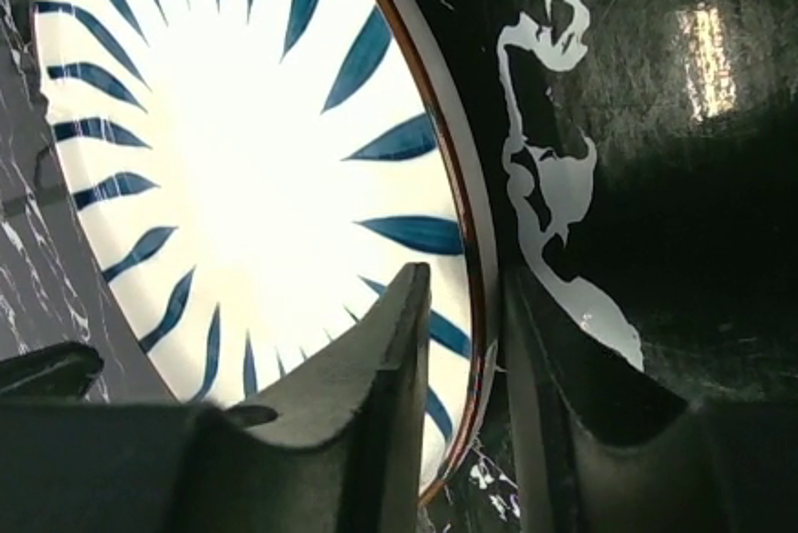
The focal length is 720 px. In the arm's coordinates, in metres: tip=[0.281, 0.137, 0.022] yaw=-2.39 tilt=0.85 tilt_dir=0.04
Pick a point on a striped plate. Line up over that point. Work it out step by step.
Striped plate: at (266, 145)
Spot straight below the gripper: (465, 282)
Error right in the image: about -0.078 m
Error up in the image: about 0.014 m
Image right, in the arm's axes = (cos(yaw), sin(yaw)) = (cos(-2.39), sin(-2.39)) = (-0.731, -0.683)
Image up, in the arm's axes = (-sin(yaw), cos(yaw)) = (0.683, -0.731)
Move = error right * image right + error up * image up = -0.078 * (-0.731, -0.683) + 0.014 * (0.683, -0.731) = (0.067, 0.043) m
Target = tip + move = (0.281, 0.137) + (0.067, 0.043) = (0.348, 0.180) m
Length of the move = sqrt(0.067^2 + 0.043^2) = 0.080 m
Lined up before moving (within 0.02 m)? 0.080 >= 0.02, so no
